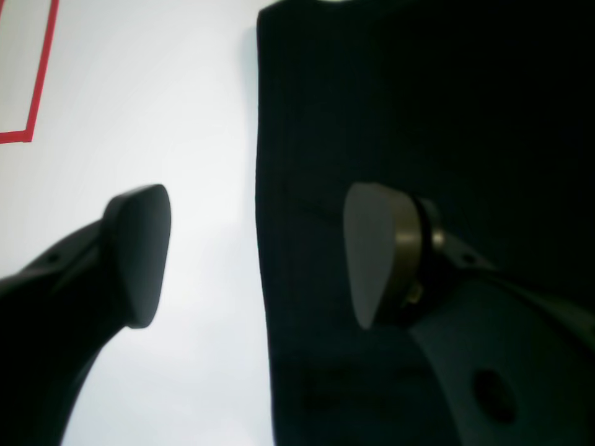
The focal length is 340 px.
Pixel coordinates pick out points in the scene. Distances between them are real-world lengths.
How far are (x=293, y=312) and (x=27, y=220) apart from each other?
0.233 m

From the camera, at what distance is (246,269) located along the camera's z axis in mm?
190

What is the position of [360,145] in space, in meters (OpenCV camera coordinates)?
(0.034, -0.042, 0.187)

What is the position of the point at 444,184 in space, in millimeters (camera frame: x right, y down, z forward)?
(71, -19, 172)

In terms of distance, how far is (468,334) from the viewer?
0.242ft

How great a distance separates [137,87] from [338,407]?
251 millimetres

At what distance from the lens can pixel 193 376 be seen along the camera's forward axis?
18.6 cm

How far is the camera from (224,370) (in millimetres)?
181

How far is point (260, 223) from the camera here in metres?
0.193

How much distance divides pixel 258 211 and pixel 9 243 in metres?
0.221

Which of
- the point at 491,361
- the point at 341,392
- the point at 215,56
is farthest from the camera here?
the point at 215,56

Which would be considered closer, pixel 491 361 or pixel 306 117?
pixel 491 361

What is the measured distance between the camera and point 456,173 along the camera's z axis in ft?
0.562

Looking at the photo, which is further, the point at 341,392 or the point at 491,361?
the point at 341,392

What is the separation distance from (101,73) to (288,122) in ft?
0.578

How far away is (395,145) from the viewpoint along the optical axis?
0.597ft

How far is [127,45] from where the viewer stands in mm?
259

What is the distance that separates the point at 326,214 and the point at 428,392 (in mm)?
95

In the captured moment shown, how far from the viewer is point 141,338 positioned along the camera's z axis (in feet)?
0.658

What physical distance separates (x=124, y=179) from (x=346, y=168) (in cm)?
15.6

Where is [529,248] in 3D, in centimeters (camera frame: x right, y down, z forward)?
(10.1, 1.1, 15.6)

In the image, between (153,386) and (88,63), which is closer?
(153,386)

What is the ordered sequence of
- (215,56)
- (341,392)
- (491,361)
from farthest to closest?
(215,56), (341,392), (491,361)
